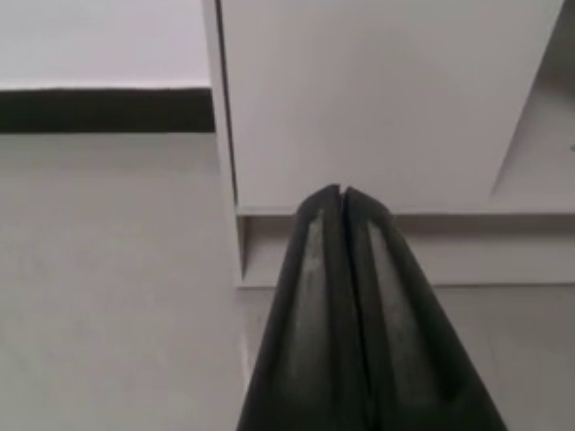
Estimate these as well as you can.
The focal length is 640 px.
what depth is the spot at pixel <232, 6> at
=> 38.9cm
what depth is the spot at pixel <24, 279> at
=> 63.3cm
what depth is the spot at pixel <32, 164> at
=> 72.6cm
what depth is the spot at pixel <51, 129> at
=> 75.0cm
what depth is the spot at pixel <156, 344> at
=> 59.0cm
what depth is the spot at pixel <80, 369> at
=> 57.4cm
